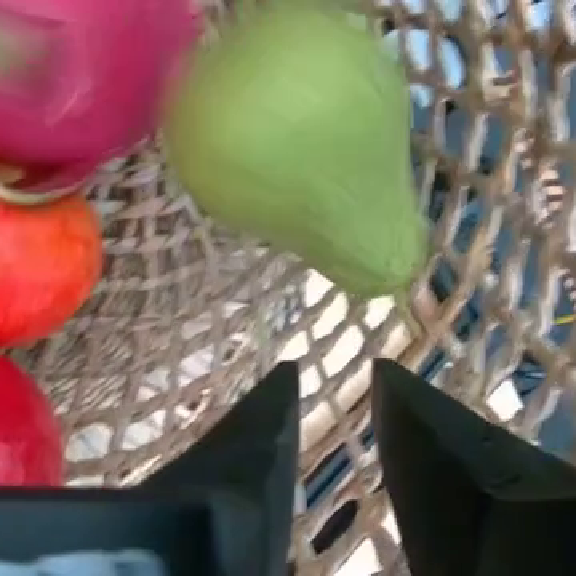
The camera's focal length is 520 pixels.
If some code reports x(the pink dragon fruit near (10,64)) > x(the green pear near (298,144)) for this photo, which way across the image, right or left, does its x-axis run?
A: right B: left
Answer: B
If I push the pink dragon fruit near (10,64) from its right side, will it move toward the centre or away from the centre of the photo?
A: toward the centre B: away from the centre
Answer: B
